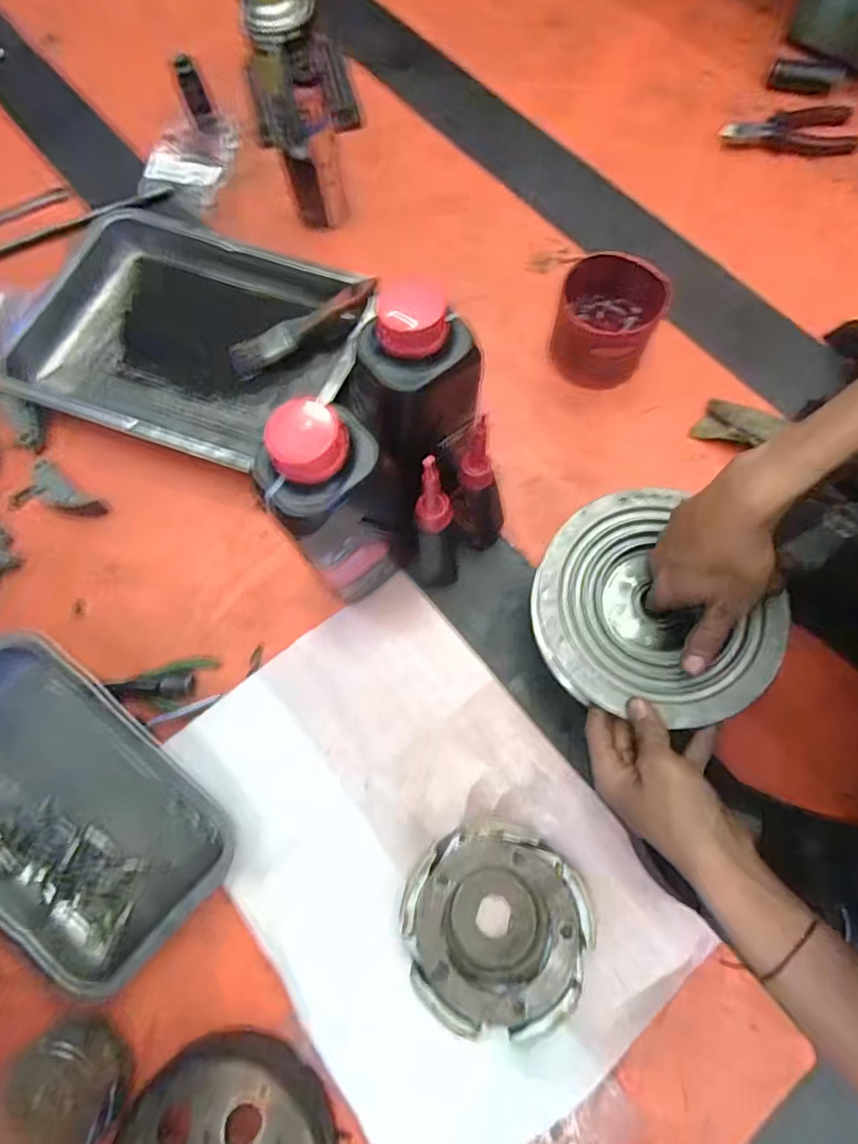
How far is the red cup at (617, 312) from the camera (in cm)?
55.6
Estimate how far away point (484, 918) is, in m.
0.412
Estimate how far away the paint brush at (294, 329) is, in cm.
59.2
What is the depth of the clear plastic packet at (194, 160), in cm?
69.7
